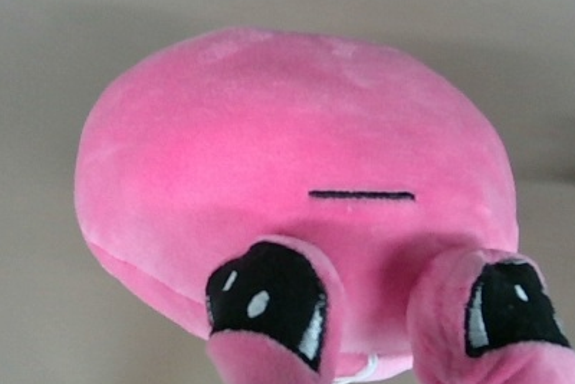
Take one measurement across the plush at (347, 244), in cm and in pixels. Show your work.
Actual span ≈ 12.7 cm
Edges: (160, 311), (514, 185)
Apparent span = √((514 - 160)² + (311 - 185)²) = 376 px
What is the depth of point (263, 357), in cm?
12.4
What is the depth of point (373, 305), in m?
0.170
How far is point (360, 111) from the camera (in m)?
0.175
